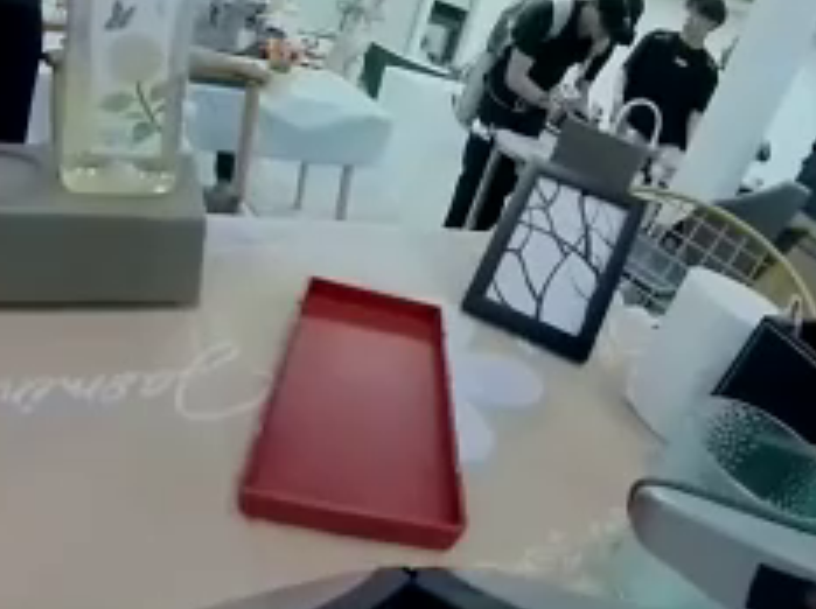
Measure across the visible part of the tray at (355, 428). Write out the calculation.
True size ~ 10.5 cm
Edge pixels: (271, 394), (454, 429)
Size in the image = sqrt((454 - 271)**2 + (429 - 394)**2) = 186 px
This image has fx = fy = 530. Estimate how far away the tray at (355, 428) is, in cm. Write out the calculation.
Depth = focal length * true size / size in the image = 530 * 10.5 / 186 = 29.9 cm
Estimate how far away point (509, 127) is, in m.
2.133
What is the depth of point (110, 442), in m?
0.229
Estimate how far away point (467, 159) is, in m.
2.309
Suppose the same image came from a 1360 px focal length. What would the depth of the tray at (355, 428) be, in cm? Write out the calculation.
Depth = focal length * true size / size in the image = 1360 * 10.5 / 186 = 76.8 cm
